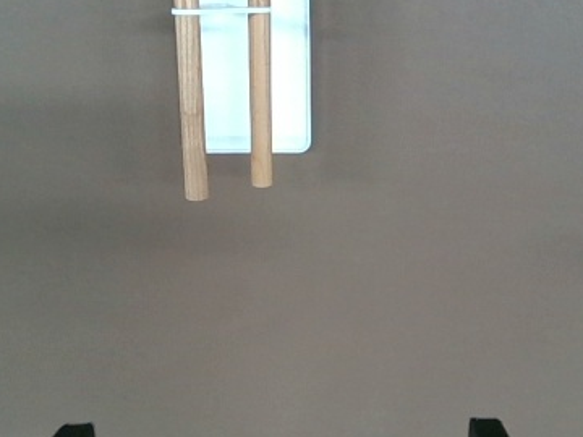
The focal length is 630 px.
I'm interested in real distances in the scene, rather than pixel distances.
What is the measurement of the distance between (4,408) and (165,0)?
420mm

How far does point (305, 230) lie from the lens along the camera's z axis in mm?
554

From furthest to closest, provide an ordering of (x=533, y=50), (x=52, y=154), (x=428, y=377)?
1. (x=428, y=377)
2. (x=52, y=154)
3. (x=533, y=50)

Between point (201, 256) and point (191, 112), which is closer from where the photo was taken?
point (191, 112)

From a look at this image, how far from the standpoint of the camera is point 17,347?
0.604 meters

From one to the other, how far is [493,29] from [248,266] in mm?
289

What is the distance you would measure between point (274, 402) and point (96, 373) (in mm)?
171

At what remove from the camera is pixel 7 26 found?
0.509 meters

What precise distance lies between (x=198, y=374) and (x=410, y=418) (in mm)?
209

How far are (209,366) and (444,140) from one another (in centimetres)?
30.2

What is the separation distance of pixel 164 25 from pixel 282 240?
0.206 meters

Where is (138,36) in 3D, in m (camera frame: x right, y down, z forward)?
(-0.123, -0.147, 0.506)

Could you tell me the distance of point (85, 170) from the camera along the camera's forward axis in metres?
0.545

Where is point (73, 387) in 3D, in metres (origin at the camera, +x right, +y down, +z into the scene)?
(-0.207, 0.161, 0.616)

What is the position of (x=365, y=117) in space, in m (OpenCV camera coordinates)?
(0.062, -0.084, 0.518)

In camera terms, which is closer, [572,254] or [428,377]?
[572,254]

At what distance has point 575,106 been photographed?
1.662 feet

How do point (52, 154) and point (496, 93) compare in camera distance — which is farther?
point (52, 154)

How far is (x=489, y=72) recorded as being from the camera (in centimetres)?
50.1

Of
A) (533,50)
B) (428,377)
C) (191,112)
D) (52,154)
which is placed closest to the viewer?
(191,112)

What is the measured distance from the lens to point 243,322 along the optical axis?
58.6 cm

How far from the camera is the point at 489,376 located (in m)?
0.593

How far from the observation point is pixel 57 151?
1.773 feet
